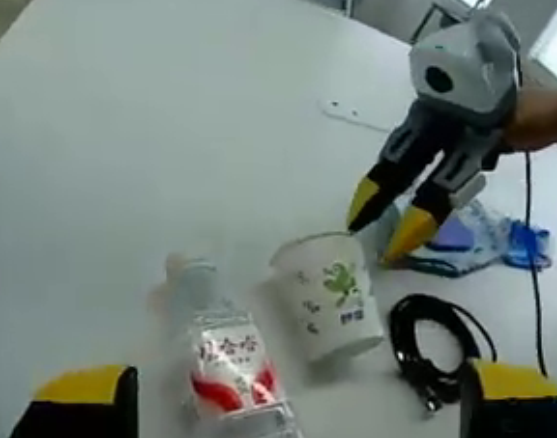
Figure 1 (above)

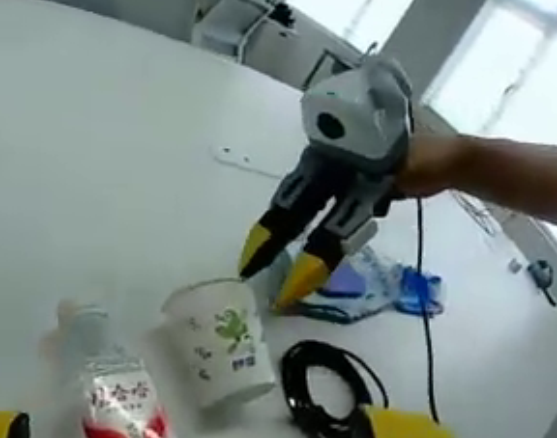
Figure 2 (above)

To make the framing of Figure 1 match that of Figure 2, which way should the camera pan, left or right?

right

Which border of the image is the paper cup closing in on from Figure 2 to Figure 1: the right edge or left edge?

right edge

